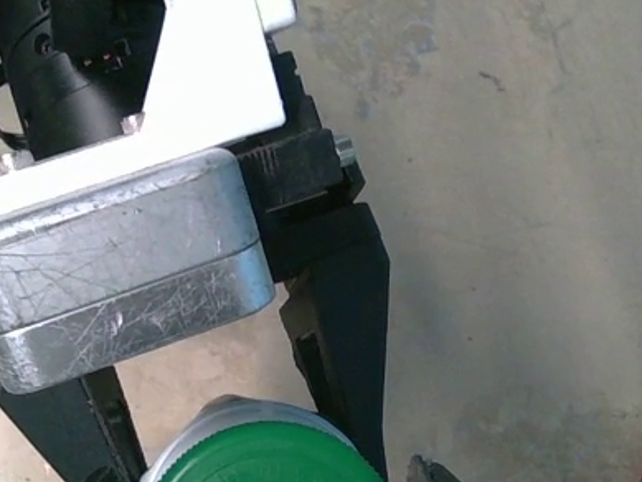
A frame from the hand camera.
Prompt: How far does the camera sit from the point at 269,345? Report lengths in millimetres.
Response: Around 375 millimetres

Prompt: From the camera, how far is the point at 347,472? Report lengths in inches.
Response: Around 3.6 inches

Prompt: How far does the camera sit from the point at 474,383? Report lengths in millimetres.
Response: Around 389 millimetres

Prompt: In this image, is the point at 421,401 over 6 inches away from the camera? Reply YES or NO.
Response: YES

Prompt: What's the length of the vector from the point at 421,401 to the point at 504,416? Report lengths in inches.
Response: Around 1.9 inches

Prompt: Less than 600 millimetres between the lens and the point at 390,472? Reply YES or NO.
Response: YES

